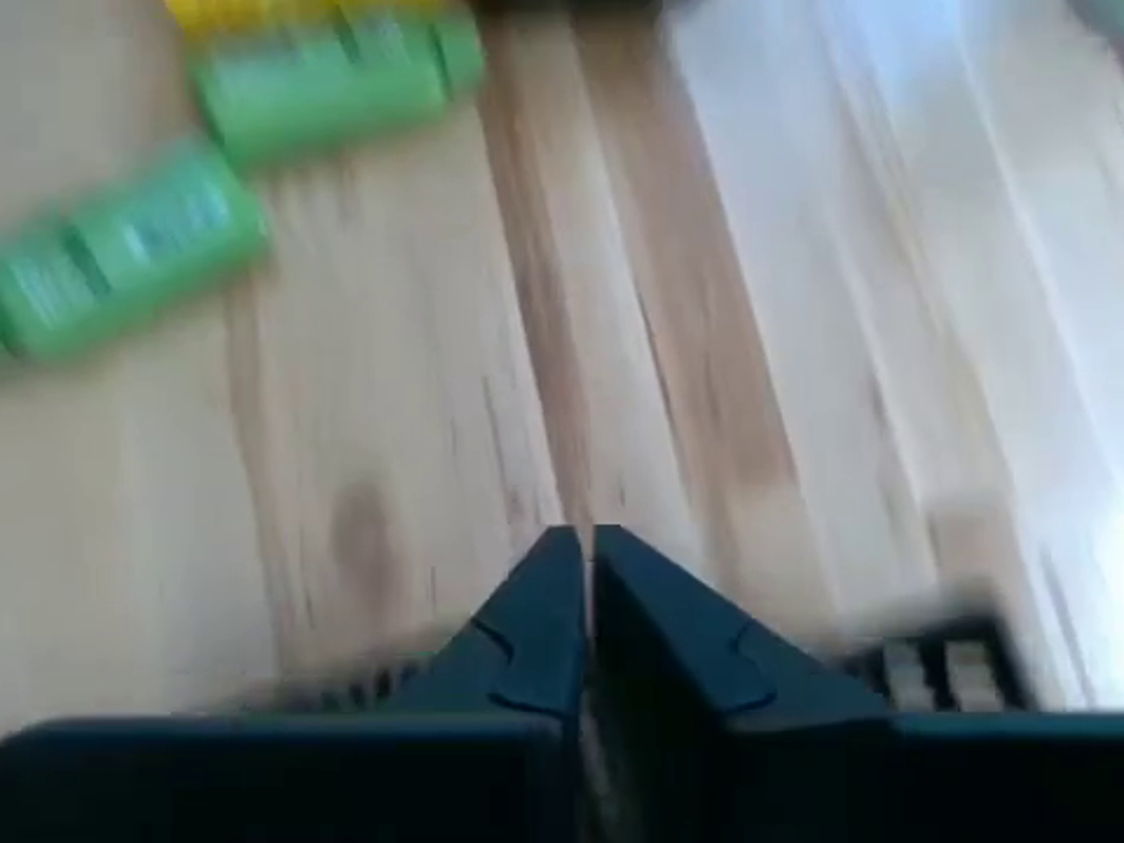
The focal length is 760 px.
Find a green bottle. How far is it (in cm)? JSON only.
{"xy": [90, 270], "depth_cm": 21.8}
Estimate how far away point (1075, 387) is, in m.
0.303
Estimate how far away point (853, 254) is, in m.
0.299
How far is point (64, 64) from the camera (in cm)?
25.8
